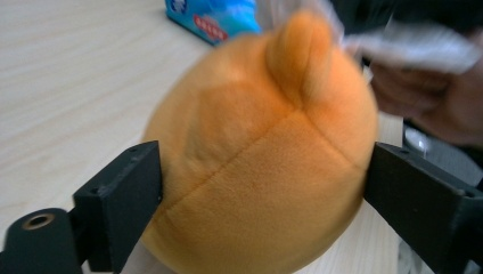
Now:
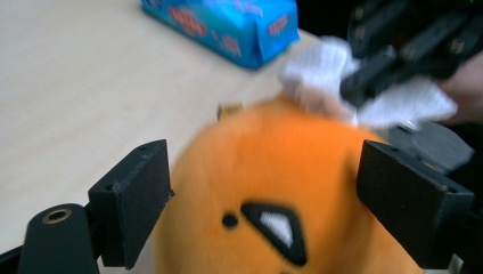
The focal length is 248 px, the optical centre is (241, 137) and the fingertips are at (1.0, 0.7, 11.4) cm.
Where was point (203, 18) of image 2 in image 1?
[225, 26]
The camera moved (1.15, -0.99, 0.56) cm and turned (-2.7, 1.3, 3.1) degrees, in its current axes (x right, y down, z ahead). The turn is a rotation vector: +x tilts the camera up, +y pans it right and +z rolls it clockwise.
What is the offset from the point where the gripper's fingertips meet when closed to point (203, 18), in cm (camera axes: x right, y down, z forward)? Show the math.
Match in image 1: (225, 26)
Lens distortion: small
Corrected for the turn = (225, 26) rotated by (2.7, -1.3, -3.1) degrees = (212, 13)
Parallax in x = 212 - 203 = 9 px, too small to triangulate
Depth ~ 29.8 cm
Right of the camera = (x - centre x) * depth / focal length = (203 - 241) * 29.8 / 248 = -4.6 cm
Down from the camera = (y - centre y) * depth / focal length = (18 - 137) * 29.8 / 248 = -14.3 cm
Offset = (right, down, depth) - fingertips = (-4.6, -14.3, 29.8) - (1.0, 0.7, 11.4) = (-5.6, -15.0, 18.4) cm
Would the fingertips close on that exact spot? no
